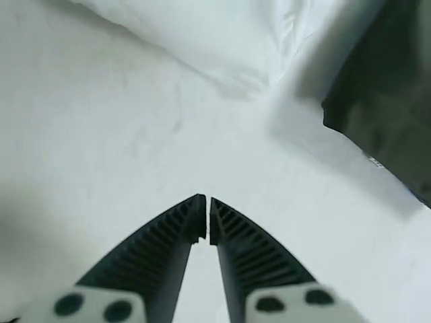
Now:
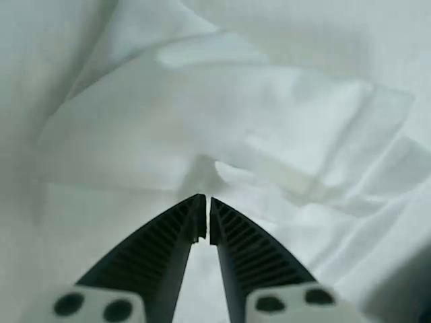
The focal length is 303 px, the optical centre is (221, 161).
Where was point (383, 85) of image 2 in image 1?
out of view
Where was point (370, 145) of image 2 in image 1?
out of view
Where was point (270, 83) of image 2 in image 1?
out of view
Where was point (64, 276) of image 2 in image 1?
[24, 98]
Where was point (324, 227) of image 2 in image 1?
[246, 20]
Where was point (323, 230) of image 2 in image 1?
[247, 23]
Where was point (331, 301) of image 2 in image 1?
on the gripper
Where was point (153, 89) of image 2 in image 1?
out of view
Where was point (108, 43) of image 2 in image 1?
out of view
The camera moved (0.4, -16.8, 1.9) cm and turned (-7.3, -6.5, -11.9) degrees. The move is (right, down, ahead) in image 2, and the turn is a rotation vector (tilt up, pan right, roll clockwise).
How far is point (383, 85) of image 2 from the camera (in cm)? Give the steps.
Same point in image 1: out of view, so can't triangulate
Depth: about 17.3 cm
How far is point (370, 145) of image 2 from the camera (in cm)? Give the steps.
Same point in image 1: out of view, so can't triangulate
Depth: about 18.1 cm
